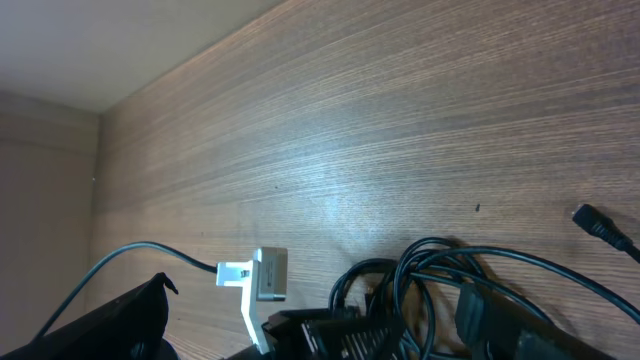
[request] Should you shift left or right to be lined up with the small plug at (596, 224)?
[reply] Right
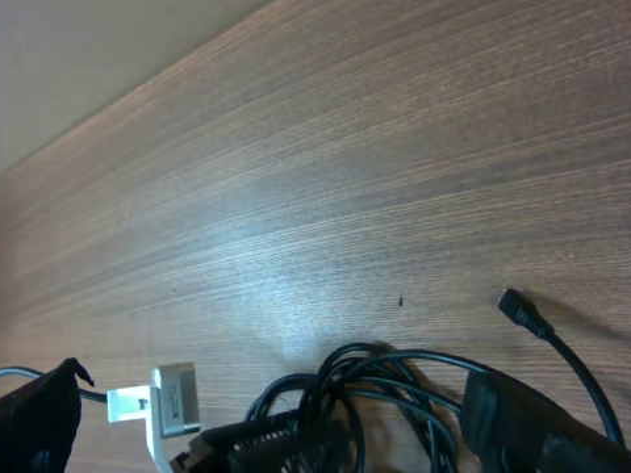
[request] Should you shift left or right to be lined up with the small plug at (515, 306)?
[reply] Right
